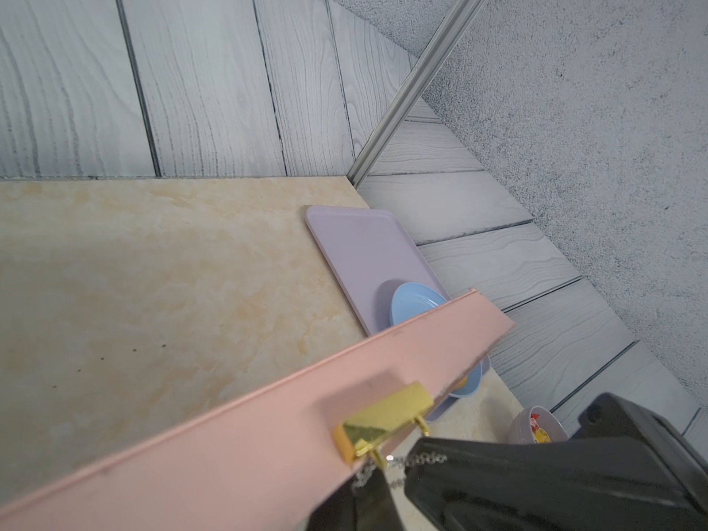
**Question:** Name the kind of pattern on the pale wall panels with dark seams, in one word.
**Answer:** Woodgrain

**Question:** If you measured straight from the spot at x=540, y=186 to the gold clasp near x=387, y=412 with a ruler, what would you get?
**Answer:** around 0.591 metres

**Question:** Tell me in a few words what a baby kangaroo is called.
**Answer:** A joey

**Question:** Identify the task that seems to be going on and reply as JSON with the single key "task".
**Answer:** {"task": "handling the gold clasp on a pink box or case"}

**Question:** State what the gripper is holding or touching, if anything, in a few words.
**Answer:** A shiny gold clasp

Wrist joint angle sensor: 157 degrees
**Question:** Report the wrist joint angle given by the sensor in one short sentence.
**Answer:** The wrist joint angle is 157 degrees.

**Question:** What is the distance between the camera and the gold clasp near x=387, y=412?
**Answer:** around 0.077 metres

